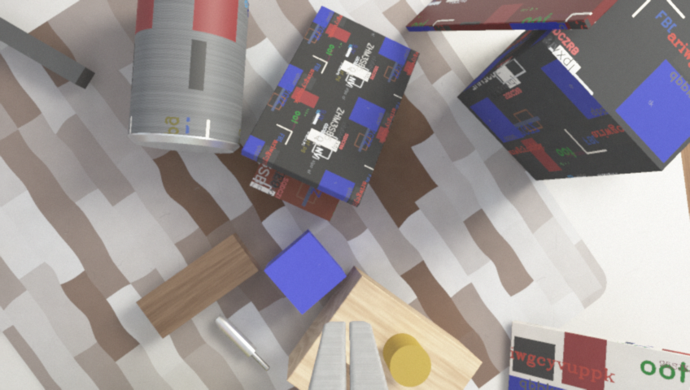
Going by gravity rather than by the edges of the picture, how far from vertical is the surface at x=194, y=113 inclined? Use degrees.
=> 72
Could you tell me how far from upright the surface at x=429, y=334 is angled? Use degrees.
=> 90
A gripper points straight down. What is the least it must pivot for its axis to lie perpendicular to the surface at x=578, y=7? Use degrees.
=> 66
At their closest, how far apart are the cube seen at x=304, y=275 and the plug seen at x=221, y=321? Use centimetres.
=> 4.8
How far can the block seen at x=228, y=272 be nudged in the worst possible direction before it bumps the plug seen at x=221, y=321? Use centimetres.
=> 1.2
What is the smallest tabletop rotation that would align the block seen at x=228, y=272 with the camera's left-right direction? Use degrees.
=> 35
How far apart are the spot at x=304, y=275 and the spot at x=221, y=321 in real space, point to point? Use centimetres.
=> 8.0
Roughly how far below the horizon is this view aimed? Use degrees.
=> 85
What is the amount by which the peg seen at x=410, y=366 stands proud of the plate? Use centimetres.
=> 2.9
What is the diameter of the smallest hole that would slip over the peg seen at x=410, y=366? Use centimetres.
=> 2.6
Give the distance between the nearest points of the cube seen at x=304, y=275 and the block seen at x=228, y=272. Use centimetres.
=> 0.6
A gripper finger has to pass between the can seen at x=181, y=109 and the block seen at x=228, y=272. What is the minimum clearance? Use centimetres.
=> 6.0
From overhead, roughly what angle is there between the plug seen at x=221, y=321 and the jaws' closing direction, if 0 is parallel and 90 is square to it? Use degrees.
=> 47
